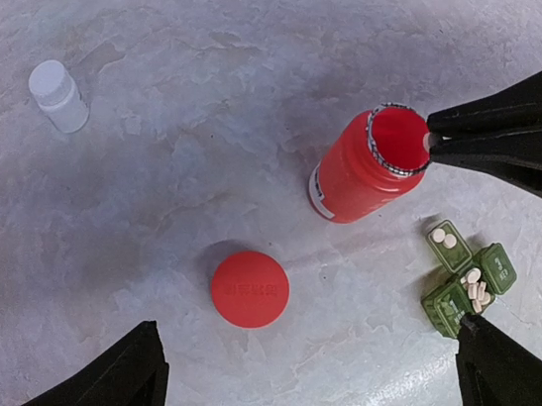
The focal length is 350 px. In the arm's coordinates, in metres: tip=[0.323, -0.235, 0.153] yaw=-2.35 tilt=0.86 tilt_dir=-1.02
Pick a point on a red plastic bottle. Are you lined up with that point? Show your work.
Red plastic bottle: pixel (377, 162)
Where the gripper would land if it went straight down: (259, 319)
Error right in the picture ≈ 0.047 m
Error up in the picture ≈ 0.077 m
Picture right, in the arm's axes = (cos(yaw), sin(yaw)) = (cos(-2.35), sin(-2.35)) = (-0.703, -0.711)
Picture up, in the arm's axes = (-sin(yaw), cos(yaw)) = (0.711, -0.703)
Move = error right * picture right + error up * picture up = 0.047 * (-0.703, -0.711) + 0.077 * (0.711, -0.703) = (0.022, -0.088) m
Target = tip + move = (0.323, -0.235) + (0.022, -0.088) = (0.345, -0.323) m
Distance to move = sqrt(0.022^2 + (-0.088)^2) = 0.091 m
Lined up (within 0.02 m)? 0.091 >= 0.02, so no
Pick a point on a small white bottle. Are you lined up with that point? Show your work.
Small white bottle: pixel (54, 91)
Where the gripper would land if it went straight down: (259, 319)
Error right in the picture ≈ -0.148 m
Error up in the picture ≈ 0.132 m
Picture right, in the arm's axes = (cos(yaw), sin(yaw)) = (cos(-2.35), sin(-2.35)) = (-0.703, -0.711)
Picture up, in the arm's axes = (-sin(yaw), cos(yaw)) = (0.711, -0.703)
Move = error right * picture right + error up * picture up = -0.148 * (-0.703, -0.711) + 0.132 * (0.711, -0.703) = (0.198, 0.012) m
Target = tip + move = (0.323, -0.235) + (0.198, 0.012) = (0.521, -0.223) m
Distance to move = sqrt(0.198^2 + 0.012^2) = 0.198 m
Lined up (within 0.02 m)? 0.198 >= 0.02, so no
